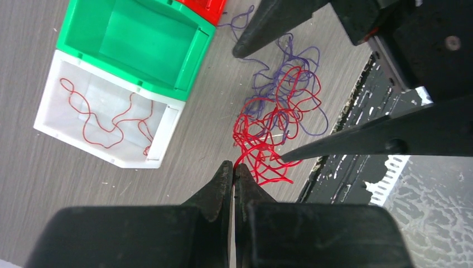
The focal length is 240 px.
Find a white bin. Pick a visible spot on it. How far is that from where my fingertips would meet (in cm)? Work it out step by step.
Where the fingertips would meet: pixel (232, 164), depth ≈ 14.9 cm
White bin: pixel (105, 90), depth ≈ 40.8 cm
Ahead = object depth − fingertip depth = 40.8 − 14.9 = 25.9 cm
Right of the fingertips ≈ -22.0 cm
Down from the fingertips ≈ -9.4 cm
Total distance = √(ahead² + right² + down²) = √(25.9² + (-22.0)² + (-9.4)²) = 35.3 cm
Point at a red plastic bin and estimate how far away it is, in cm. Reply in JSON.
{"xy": [209, 12], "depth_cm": 33.8}
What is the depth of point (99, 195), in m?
0.448
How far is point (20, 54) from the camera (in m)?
0.405
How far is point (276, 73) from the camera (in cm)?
39.4
